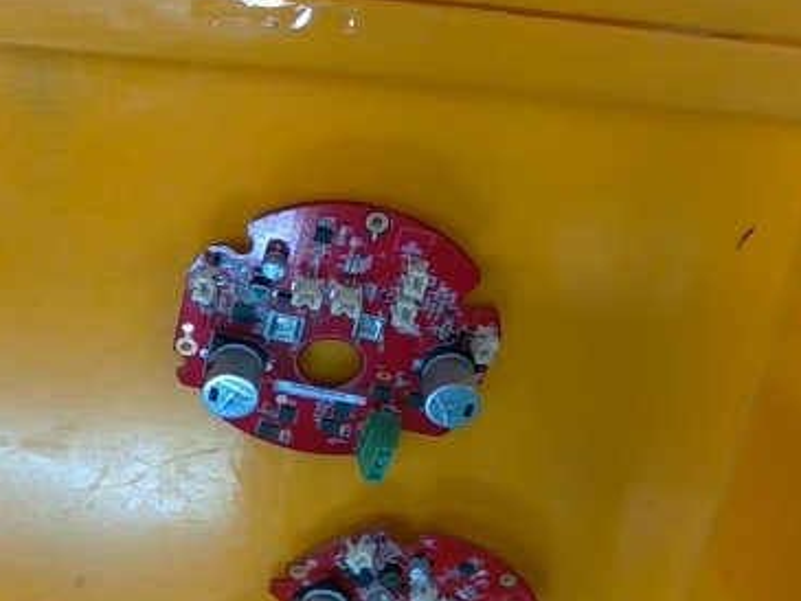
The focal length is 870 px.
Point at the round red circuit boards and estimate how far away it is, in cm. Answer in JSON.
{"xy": [328, 325], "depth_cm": 24.7}
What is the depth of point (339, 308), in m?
0.242
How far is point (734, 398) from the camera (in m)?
0.278
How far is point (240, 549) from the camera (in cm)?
29.1
